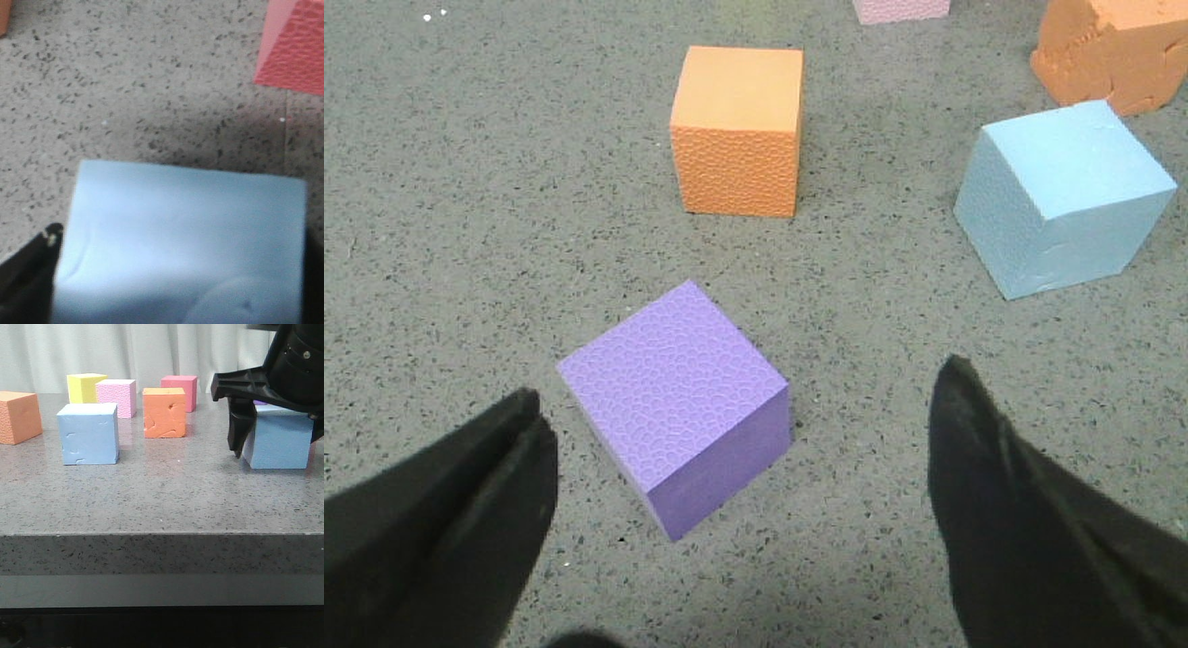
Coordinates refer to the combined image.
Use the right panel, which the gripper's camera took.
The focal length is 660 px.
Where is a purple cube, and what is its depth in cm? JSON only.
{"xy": [677, 400], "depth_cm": 22.6}
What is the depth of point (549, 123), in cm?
39.9
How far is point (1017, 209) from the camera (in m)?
0.29
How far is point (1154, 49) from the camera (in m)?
0.35
